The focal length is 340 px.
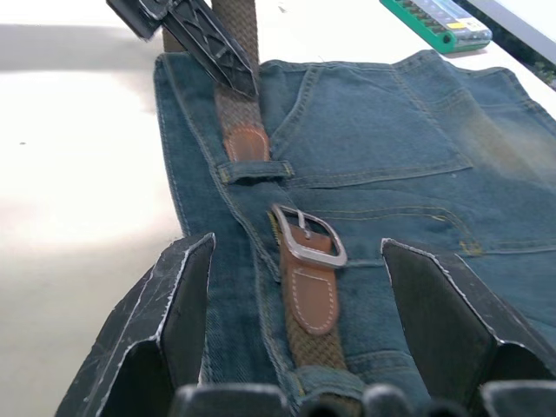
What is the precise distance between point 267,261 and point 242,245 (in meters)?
0.02

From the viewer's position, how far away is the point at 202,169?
0.22 meters

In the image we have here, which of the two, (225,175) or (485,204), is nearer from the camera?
(225,175)

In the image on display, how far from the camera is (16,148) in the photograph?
0.650 ft

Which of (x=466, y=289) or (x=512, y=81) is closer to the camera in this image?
(x=466, y=289)

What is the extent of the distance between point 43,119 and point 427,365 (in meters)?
0.25

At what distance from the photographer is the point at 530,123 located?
390 millimetres

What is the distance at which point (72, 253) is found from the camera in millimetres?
172

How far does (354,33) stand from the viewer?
1.387 feet

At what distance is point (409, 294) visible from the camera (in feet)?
0.29

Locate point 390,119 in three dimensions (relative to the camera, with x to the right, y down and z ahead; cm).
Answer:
(10.5, -8.4, 32.1)

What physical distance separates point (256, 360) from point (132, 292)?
108 millimetres

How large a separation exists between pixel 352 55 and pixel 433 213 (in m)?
0.22

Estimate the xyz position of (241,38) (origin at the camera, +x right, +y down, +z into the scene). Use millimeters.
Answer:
(-26, -120, 239)

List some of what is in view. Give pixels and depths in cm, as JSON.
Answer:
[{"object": "denim shorts", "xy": [407, 148], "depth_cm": 30.0}]

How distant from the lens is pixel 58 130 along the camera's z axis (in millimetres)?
214

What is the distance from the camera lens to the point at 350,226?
0.22 metres

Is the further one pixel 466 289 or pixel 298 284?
pixel 298 284
